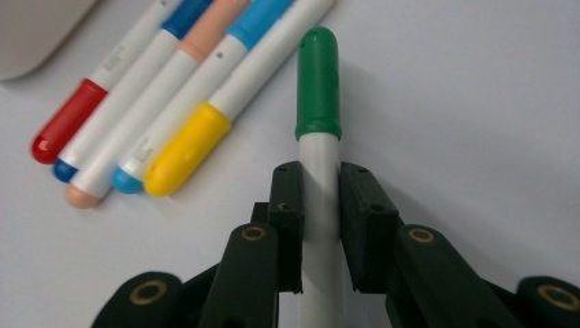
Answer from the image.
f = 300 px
Operator: Check whether the width of the green-capped marker located at <319, 103> is under 4 cm.
Robot: yes
Operator: Tell me the distance between the camera and the green-capped marker located at <319, 103>. [centimeters]
Robot: 10.0
